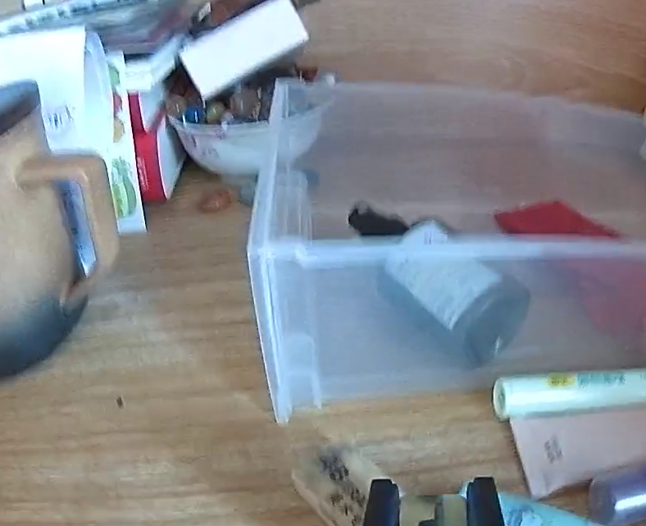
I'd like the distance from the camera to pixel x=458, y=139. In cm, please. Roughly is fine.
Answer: 29 centimeters
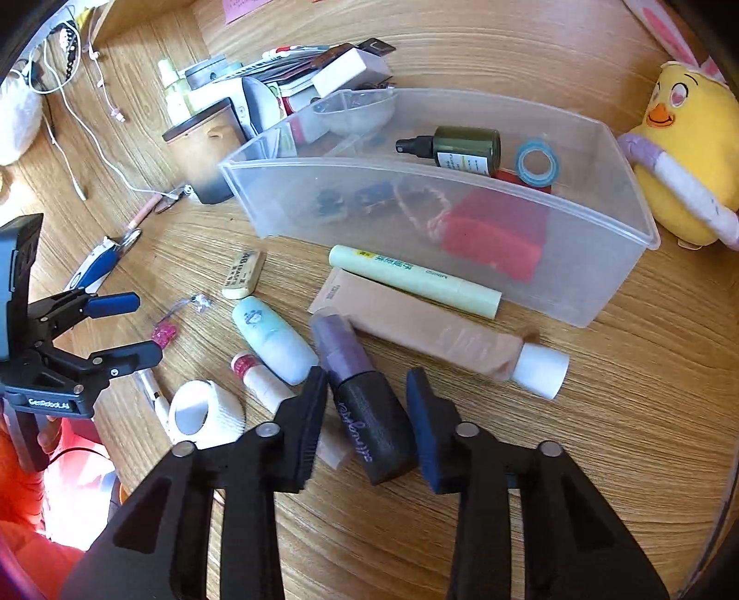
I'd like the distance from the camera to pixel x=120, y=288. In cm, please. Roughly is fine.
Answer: 26 centimeters
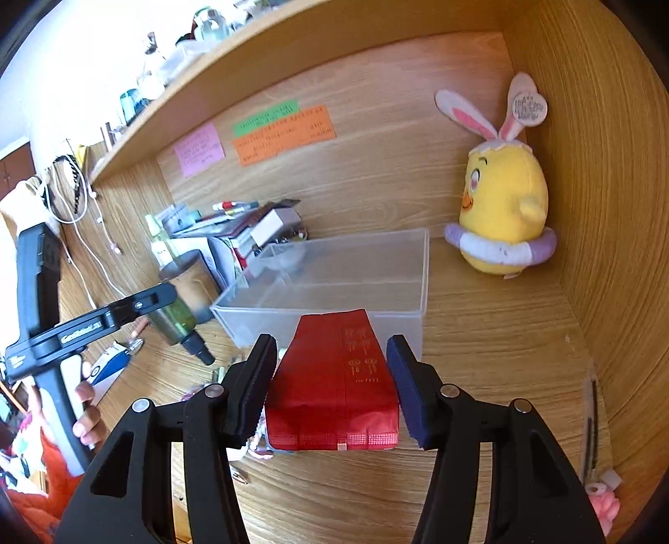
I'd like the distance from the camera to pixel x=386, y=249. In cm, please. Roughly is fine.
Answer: 36 centimeters
